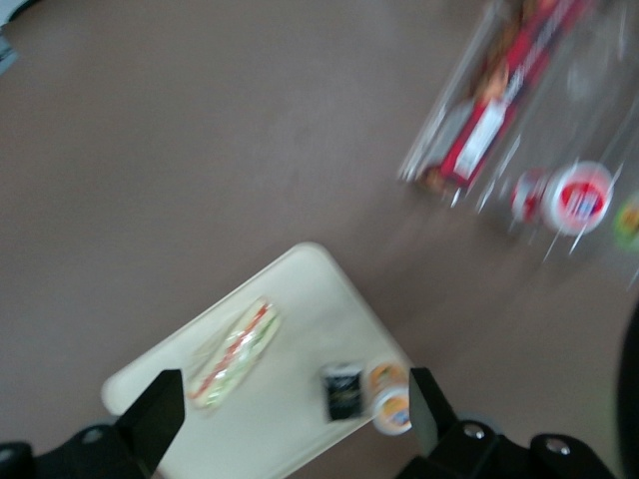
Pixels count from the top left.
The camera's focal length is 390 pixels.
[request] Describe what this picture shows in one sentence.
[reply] A blurry view from above shows a gripper's black fingers over a pale tray with packaged food on a brownish surface, with more packaged items in a clear holder nearby.
[request] Are the camera and the point at (x=204, y=230) separated by more than 0.28 m? (Y/N)
[reply] Y
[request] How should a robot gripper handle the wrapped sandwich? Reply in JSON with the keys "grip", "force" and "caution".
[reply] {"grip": "close the fingers across its narrow sides near the middle", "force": "gentle", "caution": "avoid squashing the soft filling or tearing the wrapper"}
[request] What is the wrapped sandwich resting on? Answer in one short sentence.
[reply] It is resting on the pale, round-cornered tray.
[request] Camera distance of the tray @ (x=289, y=419)? Tell me briefly.
[reply] The scene depth at the tray @ (x=289, y=419) is 0.556 m.
